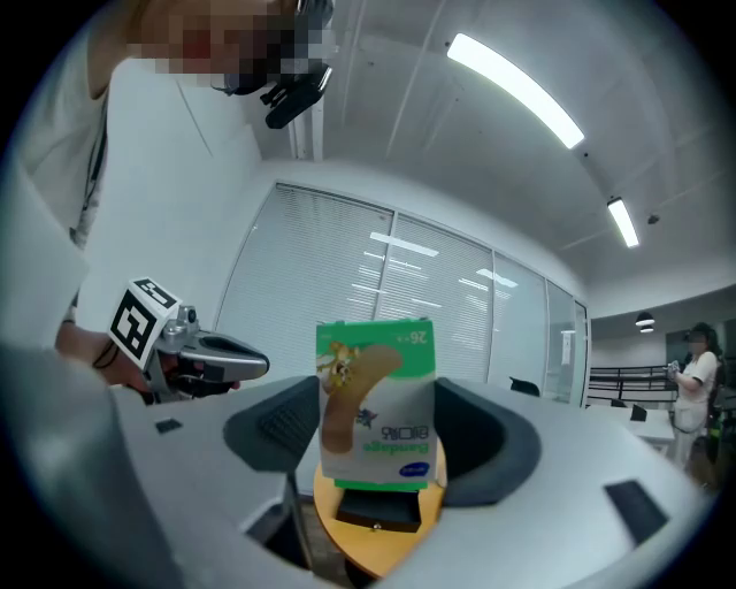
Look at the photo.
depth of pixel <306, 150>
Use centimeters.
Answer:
Pixel <306, 150> has a depth from the camera of 137 centimeters.
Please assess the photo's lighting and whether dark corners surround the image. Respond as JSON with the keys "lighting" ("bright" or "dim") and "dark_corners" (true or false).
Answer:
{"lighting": "bright", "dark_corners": true}
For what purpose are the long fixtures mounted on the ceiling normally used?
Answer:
Lighting the room
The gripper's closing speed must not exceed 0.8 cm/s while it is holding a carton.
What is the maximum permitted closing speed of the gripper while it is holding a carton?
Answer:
0.8 cm/s
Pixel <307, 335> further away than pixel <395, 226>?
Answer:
No.
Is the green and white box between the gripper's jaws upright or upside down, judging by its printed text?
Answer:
Upside down
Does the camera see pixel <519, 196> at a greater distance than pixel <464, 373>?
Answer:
Yes.
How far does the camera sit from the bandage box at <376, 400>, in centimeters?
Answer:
In this image, the depth of the bandage box at <376, 400> is roughly 10 centimeters.
